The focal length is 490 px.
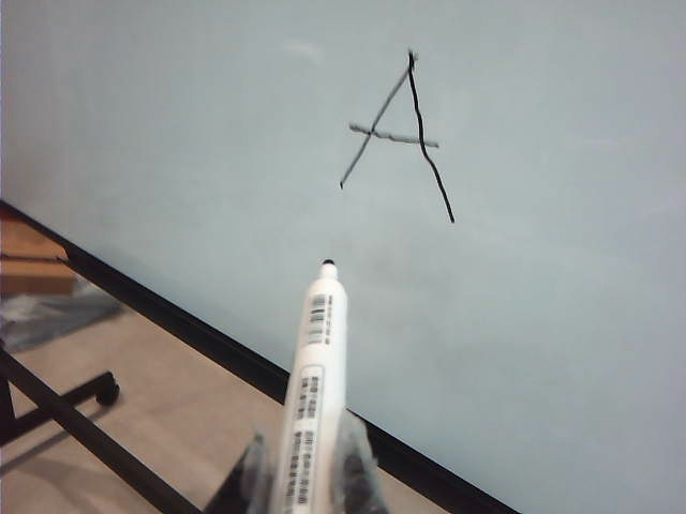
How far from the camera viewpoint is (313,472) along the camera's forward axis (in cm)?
9.1

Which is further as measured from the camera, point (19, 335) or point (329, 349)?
point (19, 335)

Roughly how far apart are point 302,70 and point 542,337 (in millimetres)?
282

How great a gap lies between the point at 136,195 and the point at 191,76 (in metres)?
0.18

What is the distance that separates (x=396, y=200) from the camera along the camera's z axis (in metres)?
0.39

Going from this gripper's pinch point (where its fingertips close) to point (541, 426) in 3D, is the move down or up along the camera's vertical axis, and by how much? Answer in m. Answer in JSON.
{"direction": "down", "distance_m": 0.092}

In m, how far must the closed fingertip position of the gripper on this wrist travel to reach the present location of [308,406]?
0.01

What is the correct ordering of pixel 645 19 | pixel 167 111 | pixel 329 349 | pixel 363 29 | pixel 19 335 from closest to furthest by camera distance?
pixel 329 349
pixel 645 19
pixel 363 29
pixel 167 111
pixel 19 335

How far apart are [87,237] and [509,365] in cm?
57.7

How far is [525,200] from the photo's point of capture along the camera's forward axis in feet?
1.09

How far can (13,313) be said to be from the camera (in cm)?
80.8

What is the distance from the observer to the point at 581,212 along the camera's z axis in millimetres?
315

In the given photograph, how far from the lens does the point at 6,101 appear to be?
689 mm

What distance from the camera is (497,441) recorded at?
395mm

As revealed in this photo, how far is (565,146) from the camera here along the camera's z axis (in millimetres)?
311

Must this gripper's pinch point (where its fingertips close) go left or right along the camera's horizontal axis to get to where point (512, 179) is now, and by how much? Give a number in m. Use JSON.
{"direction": "right", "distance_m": 0.121}

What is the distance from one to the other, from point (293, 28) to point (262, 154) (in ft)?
0.37

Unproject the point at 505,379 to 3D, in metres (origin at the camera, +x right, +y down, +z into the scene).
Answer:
(0.120, 0.096, 0.376)

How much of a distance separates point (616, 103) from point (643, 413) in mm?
203

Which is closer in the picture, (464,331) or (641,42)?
(641,42)

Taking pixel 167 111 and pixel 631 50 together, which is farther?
pixel 167 111

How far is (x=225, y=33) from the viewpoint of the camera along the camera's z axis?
1.436ft

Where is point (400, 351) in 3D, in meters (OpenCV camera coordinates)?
(0.045, 0.084, 0.425)

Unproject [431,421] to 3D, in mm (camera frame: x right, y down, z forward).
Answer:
(72, 145, 427)

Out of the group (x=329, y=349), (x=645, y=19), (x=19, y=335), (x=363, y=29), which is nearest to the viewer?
(x=329, y=349)

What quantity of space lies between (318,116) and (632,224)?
0.25 m

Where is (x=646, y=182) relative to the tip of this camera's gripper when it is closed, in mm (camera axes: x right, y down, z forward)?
(186, -80, 195)
